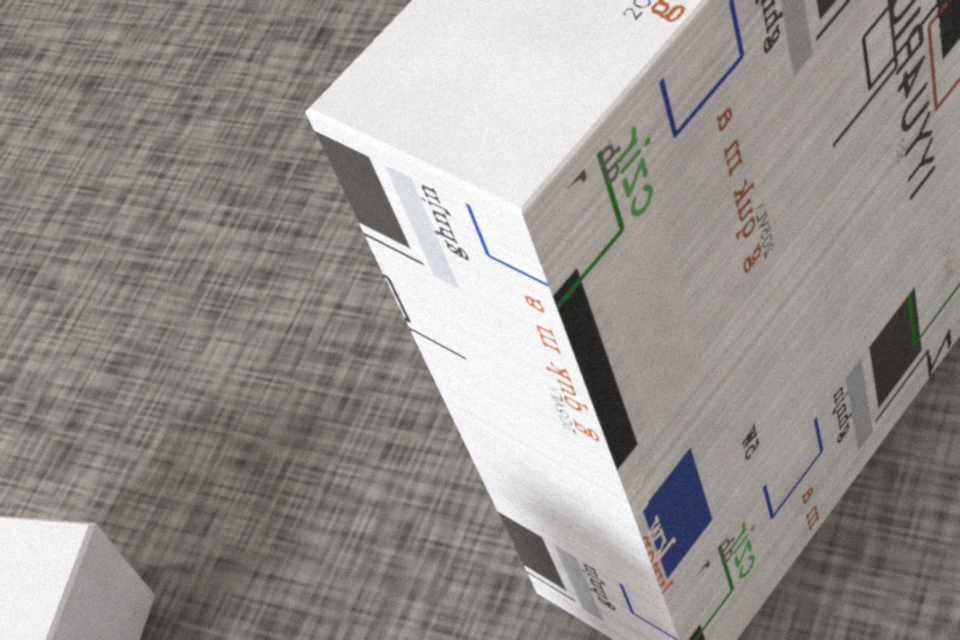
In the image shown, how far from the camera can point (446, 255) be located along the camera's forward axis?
392 mm

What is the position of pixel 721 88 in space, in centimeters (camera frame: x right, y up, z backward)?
(5.1, 4.9, -39.0)

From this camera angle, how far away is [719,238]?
417mm

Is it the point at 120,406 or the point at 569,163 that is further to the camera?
the point at 120,406

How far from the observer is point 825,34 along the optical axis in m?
0.417

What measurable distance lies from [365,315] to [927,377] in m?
0.188

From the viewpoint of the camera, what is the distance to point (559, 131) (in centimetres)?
36.0

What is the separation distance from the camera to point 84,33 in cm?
75.1

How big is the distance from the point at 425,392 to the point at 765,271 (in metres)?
0.185

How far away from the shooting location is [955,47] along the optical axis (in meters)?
0.474

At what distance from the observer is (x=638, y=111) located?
0.368 metres

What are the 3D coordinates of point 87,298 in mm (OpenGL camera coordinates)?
(-140, 8, -664)

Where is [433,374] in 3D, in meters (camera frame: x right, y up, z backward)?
(-0.011, -0.013, -0.457)

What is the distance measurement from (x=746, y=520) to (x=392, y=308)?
0.176 m

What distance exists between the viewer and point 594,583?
502mm

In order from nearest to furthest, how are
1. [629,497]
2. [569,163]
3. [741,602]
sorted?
[569,163] → [629,497] → [741,602]

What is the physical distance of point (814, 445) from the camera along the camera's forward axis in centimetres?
50.9

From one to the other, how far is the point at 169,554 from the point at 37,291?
0.134m

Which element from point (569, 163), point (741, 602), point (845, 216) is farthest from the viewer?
point (741, 602)

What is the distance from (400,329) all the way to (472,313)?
0.213 meters

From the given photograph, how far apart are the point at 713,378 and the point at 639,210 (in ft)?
0.239
